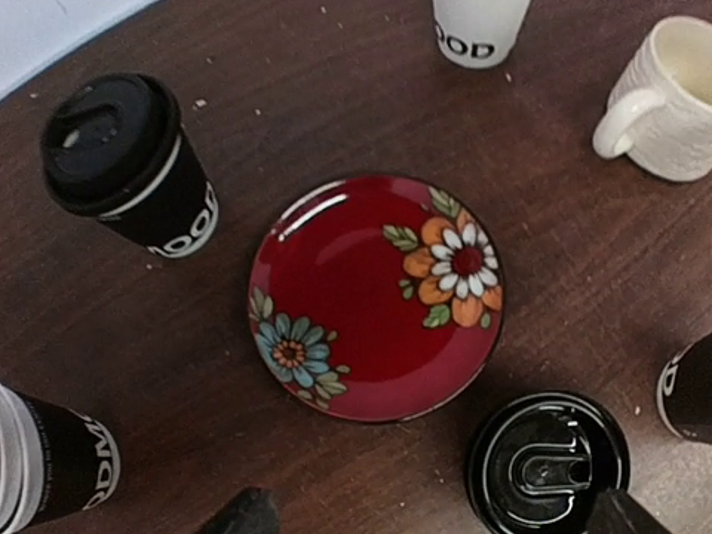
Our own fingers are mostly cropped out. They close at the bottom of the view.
Needed: the hand-frame displacement taking the fingertips to the cup seen at (x=686, y=57).
(a) 191 mm to the right, then 94 mm up, then 299 mm forward
(b) 191 mm to the left, then 94 mm down, then 299 mm forward
(c) 191 mm to the left, then 94 mm up, then 299 mm forward
(d) 191 mm to the right, then 94 mm down, then 299 mm forward
a

Need to align with the black lid seen at (x=101, y=138): what's my horizontal and vertical correction?
(a) 174 mm to the right, then 55 mm down
(b) 174 mm to the left, then 55 mm up
(c) 174 mm to the left, then 55 mm down
(d) 174 mm to the right, then 55 mm up
b

Say whether the arm needs to shift left or right to align with the flower-painted plate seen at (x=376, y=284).
(a) left
(b) right
a

Along the tool's pointing axis, how far past the tip is the black lid seen at (x=101, y=138)?
(a) 159 mm
(b) 75 mm
(c) 35 mm
(d) 337 mm
a

